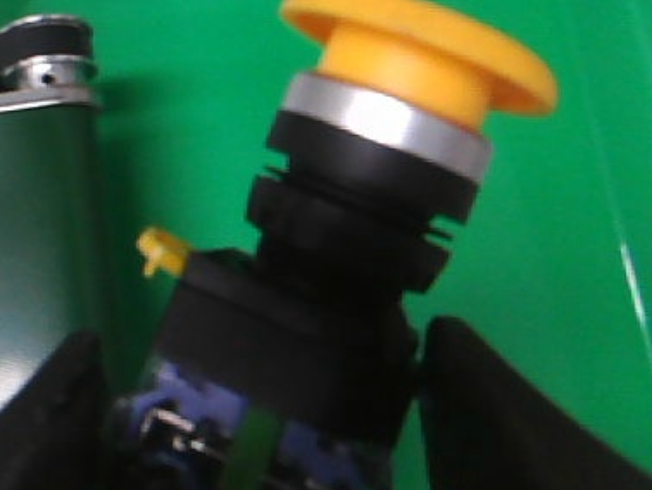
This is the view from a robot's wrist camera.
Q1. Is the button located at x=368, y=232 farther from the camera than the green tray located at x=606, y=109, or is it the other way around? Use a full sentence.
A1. Between the button located at x=368, y=232 and the green tray located at x=606, y=109, the more distant from the lens is the green tray.

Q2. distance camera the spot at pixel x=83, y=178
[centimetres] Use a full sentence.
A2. Measured from the camera, the spot at pixel x=83, y=178 is 23.5 centimetres away.

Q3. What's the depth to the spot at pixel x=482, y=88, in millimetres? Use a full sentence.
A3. The z-distance from the camera to the spot at pixel x=482, y=88 is 108 millimetres.

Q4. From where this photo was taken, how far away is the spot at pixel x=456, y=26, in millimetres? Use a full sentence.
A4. From where the picture was taken, the spot at pixel x=456, y=26 is about 104 millimetres away.

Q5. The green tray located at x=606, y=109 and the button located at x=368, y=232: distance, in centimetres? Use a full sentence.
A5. The straight-line distance between the green tray located at x=606, y=109 and the button located at x=368, y=232 is 26.5 centimetres.

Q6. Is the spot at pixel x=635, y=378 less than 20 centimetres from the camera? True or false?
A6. False.

